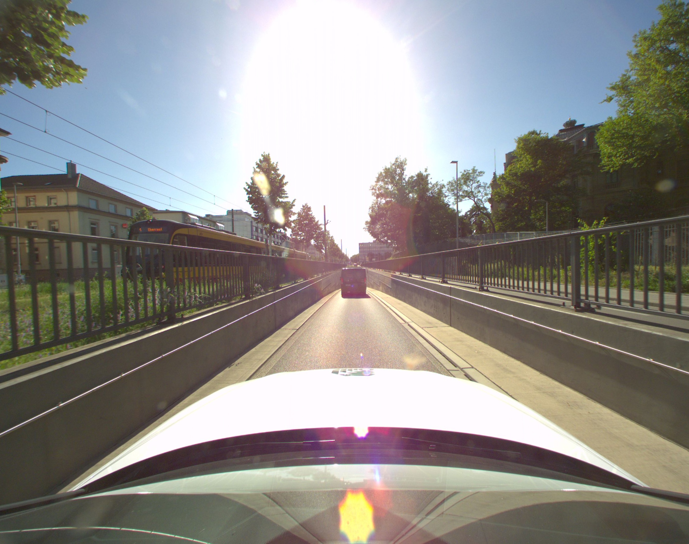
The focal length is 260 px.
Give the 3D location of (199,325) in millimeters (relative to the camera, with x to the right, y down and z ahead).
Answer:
(-2134, 769, 3674)

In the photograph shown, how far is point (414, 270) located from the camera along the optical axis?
12087 mm

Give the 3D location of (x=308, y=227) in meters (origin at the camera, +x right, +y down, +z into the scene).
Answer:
(-3.58, -3.72, 22.42)

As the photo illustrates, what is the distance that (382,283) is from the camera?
23944 millimetres

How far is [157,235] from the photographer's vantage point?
1274 centimetres

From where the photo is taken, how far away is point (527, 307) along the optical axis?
3.98 meters

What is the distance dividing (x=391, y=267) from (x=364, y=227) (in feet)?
134

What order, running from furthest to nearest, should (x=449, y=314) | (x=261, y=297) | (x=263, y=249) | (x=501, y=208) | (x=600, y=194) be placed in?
1. (x=600, y=194)
2. (x=501, y=208)
3. (x=263, y=249)
4. (x=449, y=314)
5. (x=261, y=297)

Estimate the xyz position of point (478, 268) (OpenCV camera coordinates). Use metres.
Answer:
(2.96, -0.04, 5.92)

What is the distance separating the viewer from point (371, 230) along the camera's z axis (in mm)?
58443

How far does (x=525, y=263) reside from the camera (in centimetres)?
434

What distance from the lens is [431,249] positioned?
37.7m

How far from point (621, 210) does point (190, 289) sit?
3360 centimetres

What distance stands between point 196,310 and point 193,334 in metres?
1.50

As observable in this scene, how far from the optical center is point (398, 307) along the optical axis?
1144cm

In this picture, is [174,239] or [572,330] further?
[174,239]

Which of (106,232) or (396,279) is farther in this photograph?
(106,232)

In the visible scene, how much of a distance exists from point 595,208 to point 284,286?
4887 cm

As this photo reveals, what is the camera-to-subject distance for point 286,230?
1243cm

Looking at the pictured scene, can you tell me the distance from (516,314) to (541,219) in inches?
1292

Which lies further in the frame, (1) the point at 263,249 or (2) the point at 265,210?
(1) the point at 263,249

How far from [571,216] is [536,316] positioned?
51364 mm

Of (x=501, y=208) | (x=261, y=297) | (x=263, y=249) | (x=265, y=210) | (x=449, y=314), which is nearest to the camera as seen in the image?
(x=261, y=297)
